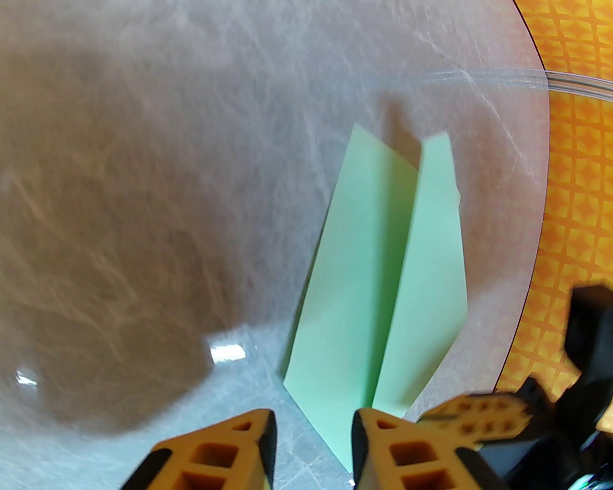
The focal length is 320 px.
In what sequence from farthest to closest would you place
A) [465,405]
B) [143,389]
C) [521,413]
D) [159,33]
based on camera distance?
1. [465,405]
2. [521,413]
3. [143,389]
4. [159,33]

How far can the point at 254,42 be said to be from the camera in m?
0.08

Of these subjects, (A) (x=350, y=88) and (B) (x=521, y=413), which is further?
(B) (x=521, y=413)

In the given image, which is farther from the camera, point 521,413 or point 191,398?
point 521,413

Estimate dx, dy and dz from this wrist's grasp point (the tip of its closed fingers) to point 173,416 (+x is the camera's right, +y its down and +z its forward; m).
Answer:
(-0.039, 0.009, 0.002)

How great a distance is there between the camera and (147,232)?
0.08m

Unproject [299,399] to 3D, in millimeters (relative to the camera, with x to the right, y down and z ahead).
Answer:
(-1, 63, 133)

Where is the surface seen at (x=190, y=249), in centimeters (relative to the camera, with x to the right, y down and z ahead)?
(-3.1, -0.2, 8.6)

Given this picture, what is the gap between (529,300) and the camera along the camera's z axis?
0.55 metres

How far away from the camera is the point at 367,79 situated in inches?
4.39

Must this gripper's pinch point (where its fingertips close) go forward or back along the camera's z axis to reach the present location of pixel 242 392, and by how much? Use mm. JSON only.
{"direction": "forward", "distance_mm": 19}

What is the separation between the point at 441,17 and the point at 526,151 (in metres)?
0.24

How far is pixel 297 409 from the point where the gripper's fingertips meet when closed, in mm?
48

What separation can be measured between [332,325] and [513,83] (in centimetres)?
31.1

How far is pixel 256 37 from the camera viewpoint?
0.08 metres

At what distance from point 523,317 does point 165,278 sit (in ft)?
2.34

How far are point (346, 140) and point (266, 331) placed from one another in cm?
7.5

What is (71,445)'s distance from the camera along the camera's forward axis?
68mm

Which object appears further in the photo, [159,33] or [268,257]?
[268,257]

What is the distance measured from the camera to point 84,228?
0.213 feet

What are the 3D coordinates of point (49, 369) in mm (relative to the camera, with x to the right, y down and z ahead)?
(-71, 32, 63)

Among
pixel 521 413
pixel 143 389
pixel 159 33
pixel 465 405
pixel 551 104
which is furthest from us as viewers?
pixel 551 104

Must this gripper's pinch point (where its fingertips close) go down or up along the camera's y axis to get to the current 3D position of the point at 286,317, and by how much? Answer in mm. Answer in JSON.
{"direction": "up", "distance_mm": 24}

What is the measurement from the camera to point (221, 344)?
100mm

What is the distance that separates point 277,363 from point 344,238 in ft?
0.18

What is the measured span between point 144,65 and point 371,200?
9.9 centimetres

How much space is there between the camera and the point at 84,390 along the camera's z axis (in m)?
0.07
